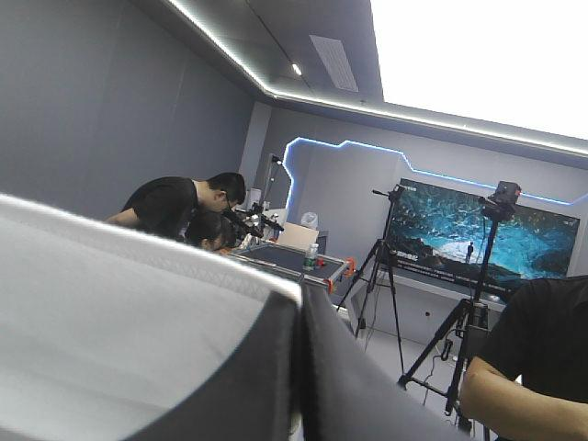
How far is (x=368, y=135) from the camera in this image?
5106 millimetres

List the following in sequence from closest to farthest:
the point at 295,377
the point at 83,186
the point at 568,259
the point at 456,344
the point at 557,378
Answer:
the point at 295,377 < the point at 557,378 < the point at 456,344 < the point at 83,186 < the point at 568,259

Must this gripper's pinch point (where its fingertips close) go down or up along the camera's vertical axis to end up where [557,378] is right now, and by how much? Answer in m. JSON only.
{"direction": "down", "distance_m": 0.303}

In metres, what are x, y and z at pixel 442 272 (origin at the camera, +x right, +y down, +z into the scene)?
(1.553, 0.763, 4.740)

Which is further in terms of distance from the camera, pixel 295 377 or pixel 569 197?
pixel 569 197

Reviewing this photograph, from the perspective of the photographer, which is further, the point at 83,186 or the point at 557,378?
the point at 83,186

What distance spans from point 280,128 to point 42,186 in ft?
10.081

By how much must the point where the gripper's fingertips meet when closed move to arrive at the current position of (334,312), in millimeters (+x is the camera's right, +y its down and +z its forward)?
(8, -7, -20)

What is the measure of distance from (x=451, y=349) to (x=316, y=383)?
198.1cm

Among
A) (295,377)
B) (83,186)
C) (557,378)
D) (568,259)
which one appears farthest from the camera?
(568,259)

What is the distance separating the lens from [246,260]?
2.463m

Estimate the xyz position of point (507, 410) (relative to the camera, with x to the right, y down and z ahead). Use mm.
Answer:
(359, 353, 766)

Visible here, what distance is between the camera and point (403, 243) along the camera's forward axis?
4854 mm

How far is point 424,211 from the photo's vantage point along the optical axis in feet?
15.961

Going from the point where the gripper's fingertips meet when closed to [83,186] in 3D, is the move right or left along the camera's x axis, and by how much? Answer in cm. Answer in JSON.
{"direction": "left", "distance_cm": 136.1}

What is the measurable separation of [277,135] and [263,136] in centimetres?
16.3

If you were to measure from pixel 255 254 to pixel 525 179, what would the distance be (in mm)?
3328

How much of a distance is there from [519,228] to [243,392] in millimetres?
5154

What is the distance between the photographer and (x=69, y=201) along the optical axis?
2869mm

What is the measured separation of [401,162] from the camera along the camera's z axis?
5009 millimetres

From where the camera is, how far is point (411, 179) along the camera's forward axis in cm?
494.7

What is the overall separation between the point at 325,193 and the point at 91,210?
2.687 meters

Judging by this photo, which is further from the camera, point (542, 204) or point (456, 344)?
point (542, 204)

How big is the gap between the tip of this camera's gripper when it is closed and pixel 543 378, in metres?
0.939

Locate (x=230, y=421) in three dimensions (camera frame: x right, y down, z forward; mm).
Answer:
(-9, 31, 63)

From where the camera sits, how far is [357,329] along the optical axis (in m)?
4.230

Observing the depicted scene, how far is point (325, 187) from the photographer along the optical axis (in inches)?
202.42
